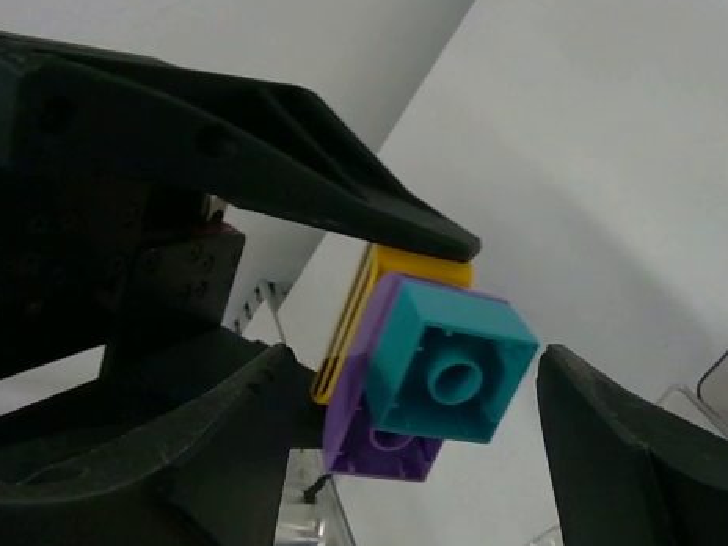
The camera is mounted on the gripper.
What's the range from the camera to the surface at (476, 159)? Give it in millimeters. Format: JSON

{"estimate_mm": 566}

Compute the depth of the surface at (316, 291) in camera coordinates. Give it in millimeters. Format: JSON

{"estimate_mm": 736}

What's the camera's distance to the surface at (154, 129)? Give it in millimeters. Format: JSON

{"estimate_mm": 138}

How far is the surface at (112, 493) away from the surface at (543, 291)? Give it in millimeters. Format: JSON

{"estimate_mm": 421}

